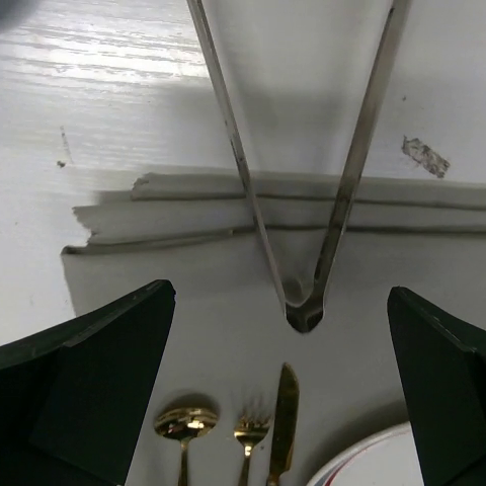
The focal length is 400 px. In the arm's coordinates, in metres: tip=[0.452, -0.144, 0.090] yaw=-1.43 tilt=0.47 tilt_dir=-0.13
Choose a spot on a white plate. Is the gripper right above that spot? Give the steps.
White plate: pixel (383, 460)
Spot straight below the gripper: (268, 232)
Error right in the picture ≈ 0.084 m
Error up in the picture ≈ -0.195 m
Picture right, in the arm's axes = (cos(yaw), sin(yaw)) = (cos(-1.43), sin(-1.43)) = (0.140, -0.990)
Picture up, in the arm's axes = (-sin(yaw), cos(yaw)) = (0.990, 0.140)
Move = error right × picture right + error up × picture up = 0.084 × (0.140, -0.990) + (-0.195) × (0.990, 0.140) = (-0.181, -0.110) m
Goal = tip + move = (0.452, -0.144) + (-0.181, -0.110) = (0.271, -0.254) m
Distance to move = √((-0.181)² + (-0.110)²) = 0.212 m
Lined up (within 0.02 m)? 0.212 ≥ 0.02, so no
